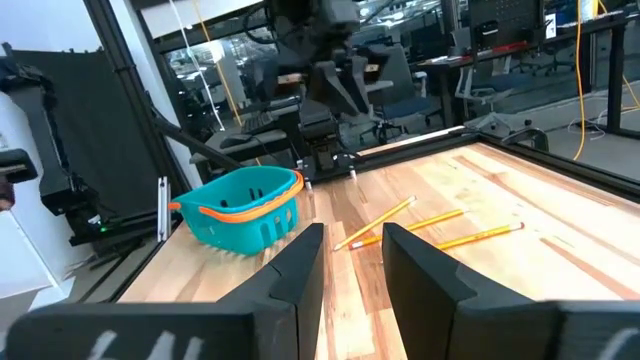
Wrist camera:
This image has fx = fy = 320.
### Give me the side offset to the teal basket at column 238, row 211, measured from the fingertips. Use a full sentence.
The lateral move that lines the hand up with the teal basket at column 238, row 211 is 13.6 cm to the left.

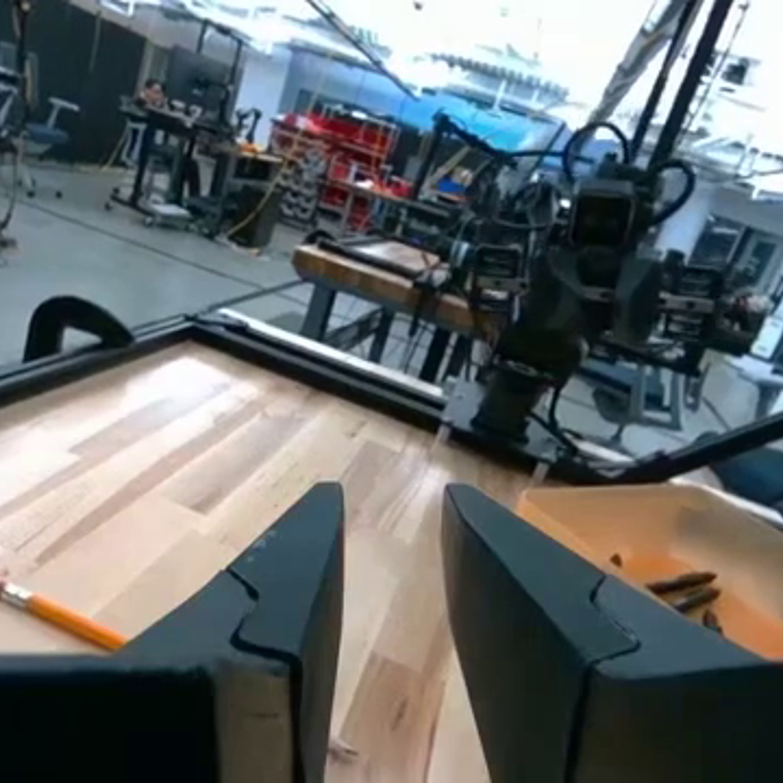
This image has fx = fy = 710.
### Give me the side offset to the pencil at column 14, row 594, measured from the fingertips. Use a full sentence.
The lateral move that lines the hand up with the pencil at column 14, row 594 is 17.2 cm to the left.

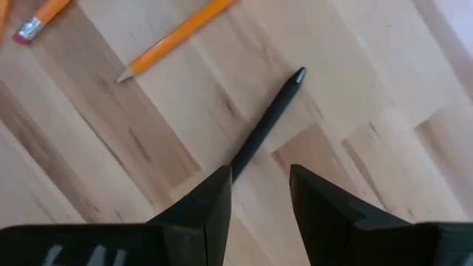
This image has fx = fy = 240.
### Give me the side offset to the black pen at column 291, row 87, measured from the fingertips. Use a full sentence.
The lateral move that lines the hand up with the black pen at column 291, row 87 is 2.3 cm to the right.

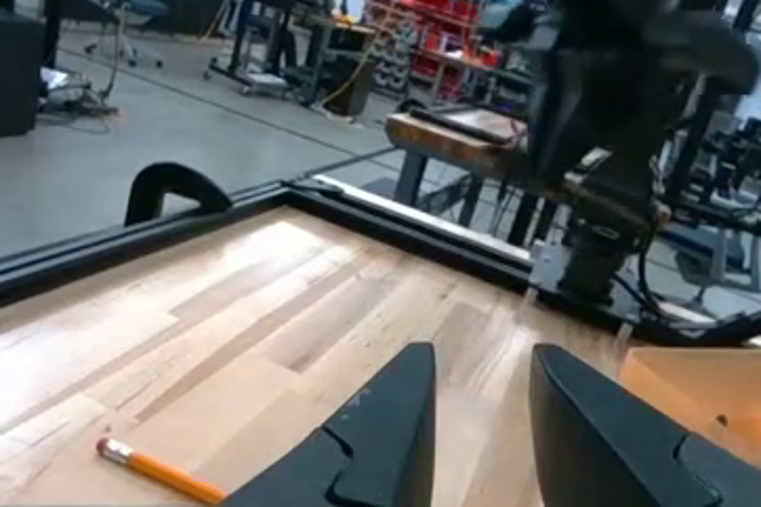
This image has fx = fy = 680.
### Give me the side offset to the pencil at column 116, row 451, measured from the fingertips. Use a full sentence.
The lateral move that lines the hand up with the pencil at column 116, row 451 is 17.2 cm to the left.

